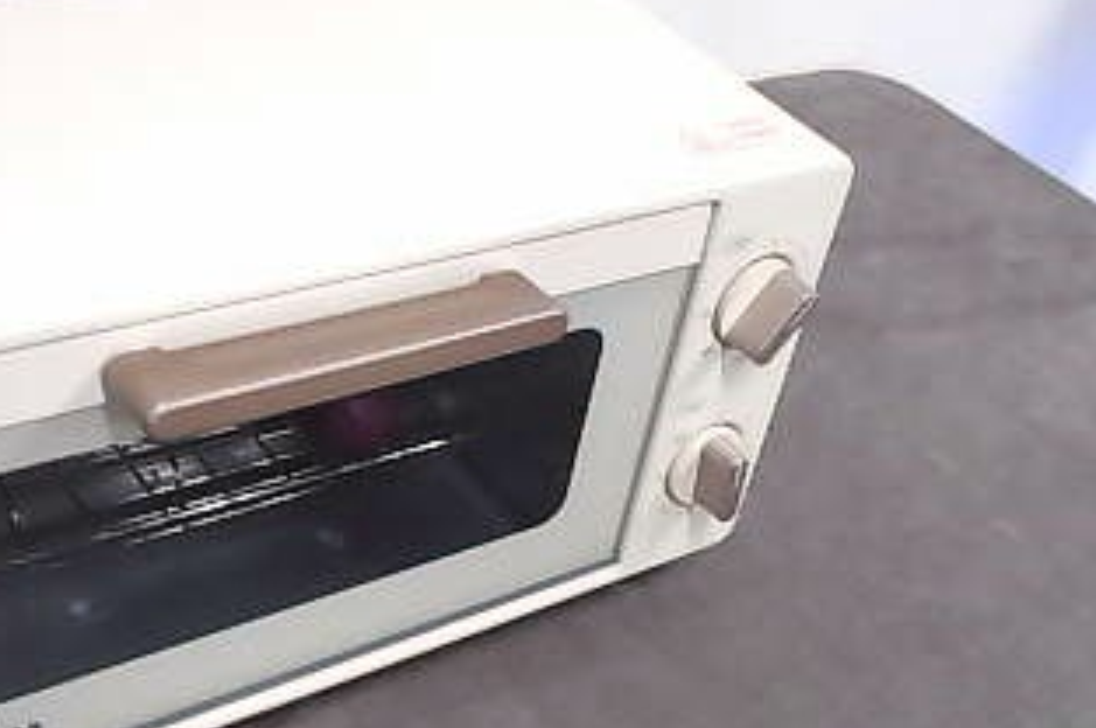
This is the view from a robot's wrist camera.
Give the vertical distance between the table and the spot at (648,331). 15.0 centimetres
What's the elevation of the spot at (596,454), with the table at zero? 9.8 centimetres
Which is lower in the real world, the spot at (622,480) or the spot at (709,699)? the spot at (709,699)
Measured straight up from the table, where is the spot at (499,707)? 0.0 centimetres
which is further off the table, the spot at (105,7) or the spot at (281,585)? the spot at (105,7)
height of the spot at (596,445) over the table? 10.3 centimetres
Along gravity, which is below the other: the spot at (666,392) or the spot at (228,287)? the spot at (666,392)
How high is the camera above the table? 43.8 centimetres
